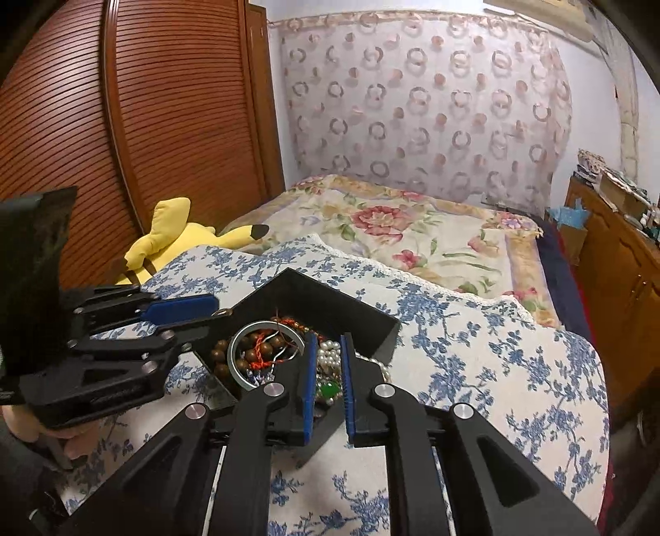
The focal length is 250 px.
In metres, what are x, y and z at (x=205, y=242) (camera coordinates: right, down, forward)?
(-0.344, -0.101, 0.649)

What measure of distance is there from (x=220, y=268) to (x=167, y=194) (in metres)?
0.670

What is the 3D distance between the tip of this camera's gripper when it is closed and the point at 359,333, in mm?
97

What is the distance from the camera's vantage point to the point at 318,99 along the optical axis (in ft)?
5.612

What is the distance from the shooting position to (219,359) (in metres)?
0.190

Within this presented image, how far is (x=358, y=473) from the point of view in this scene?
14.9cm

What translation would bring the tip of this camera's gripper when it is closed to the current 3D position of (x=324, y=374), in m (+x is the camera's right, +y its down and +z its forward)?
(-0.005, 0.044, 0.074)

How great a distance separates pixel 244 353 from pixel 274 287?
0.240ft

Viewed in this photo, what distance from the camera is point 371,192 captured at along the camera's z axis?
4.170ft

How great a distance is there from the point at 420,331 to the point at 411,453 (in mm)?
214

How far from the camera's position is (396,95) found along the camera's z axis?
147.3 centimetres

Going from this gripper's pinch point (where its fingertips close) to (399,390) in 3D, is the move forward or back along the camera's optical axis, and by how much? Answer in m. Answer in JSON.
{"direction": "back", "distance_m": 0.052}

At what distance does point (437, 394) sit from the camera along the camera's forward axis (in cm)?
19.4

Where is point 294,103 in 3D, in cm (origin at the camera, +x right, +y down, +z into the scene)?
(-29.1, -149.8, 179.7)

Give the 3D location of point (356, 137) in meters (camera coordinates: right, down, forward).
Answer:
(0.221, -1.128, 1.816)

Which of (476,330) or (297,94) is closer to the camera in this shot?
(476,330)

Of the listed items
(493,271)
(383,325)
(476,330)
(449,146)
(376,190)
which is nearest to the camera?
(383,325)

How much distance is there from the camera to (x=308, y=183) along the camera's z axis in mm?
1314

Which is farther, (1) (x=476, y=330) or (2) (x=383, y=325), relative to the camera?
(1) (x=476, y=330)

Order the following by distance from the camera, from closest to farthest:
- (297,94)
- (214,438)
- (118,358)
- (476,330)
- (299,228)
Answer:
(214,438) < (118,358) < (476,330) < (299,228) < (297,94)

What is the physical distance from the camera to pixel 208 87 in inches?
29.69

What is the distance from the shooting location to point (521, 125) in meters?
1.161

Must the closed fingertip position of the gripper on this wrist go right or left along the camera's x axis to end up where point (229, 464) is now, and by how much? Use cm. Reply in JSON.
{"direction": "left", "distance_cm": 2.5}

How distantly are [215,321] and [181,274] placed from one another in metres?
0.280

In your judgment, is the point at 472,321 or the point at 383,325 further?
the point at 472,321

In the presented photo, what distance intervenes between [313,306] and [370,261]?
557mm

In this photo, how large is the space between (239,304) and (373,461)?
0.582 feet
